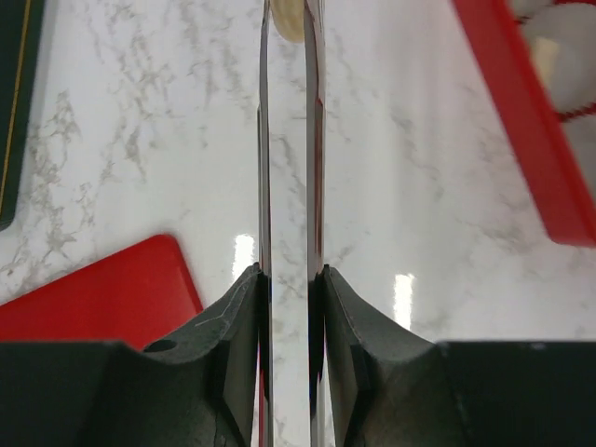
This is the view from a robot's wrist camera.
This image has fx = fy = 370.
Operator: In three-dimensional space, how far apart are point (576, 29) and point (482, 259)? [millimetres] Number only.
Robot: 172
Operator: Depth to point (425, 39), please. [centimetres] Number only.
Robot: 29.1
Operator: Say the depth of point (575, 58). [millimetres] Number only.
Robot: 252
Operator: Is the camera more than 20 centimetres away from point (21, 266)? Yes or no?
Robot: Yes
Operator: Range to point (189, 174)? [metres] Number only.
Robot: 0.330
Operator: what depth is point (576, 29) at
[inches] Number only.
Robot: 9.8
